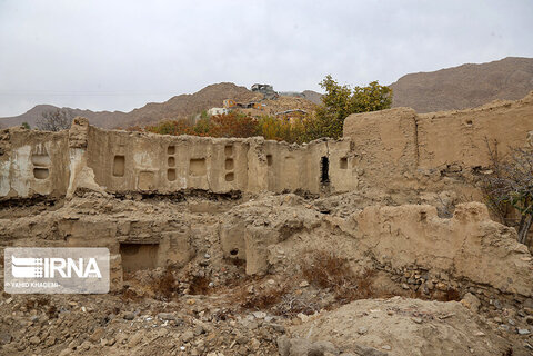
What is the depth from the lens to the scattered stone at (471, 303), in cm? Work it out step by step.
Edge pixels: (463, 296), (480, 308)
Real size parallel to the image plane ≈ 28.5 cm
Apparent size = √((480 - 463)² + (308 - 296)²) = 21 px
Focal length ≈ 380 px
Depth = focal length × real size / apparent size = 380 × 28.5 / 21 = 515.7 cm
